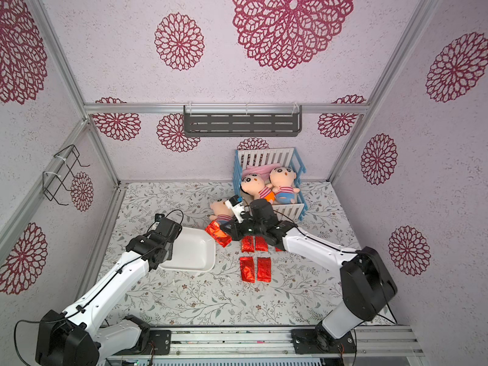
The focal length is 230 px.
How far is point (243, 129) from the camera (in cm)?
96.3
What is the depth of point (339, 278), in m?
0.90
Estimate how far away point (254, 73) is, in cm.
86.3
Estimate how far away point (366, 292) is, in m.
0.45
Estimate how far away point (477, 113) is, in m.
0.59
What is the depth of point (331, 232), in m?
1.04
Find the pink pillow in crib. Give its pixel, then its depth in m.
(263, 170), 1.136 m
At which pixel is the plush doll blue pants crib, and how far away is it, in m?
(283, 178), 1.027 m
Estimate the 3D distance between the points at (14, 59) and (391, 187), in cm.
131.5
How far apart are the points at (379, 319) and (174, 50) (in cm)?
119.8
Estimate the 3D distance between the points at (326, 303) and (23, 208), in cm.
104.6
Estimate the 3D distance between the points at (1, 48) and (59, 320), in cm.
70.9
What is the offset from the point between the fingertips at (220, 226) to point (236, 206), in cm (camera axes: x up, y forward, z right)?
7.5, -7.7, 5.4
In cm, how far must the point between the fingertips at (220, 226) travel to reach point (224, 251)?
17.5
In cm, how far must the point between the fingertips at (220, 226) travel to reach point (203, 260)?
18.8
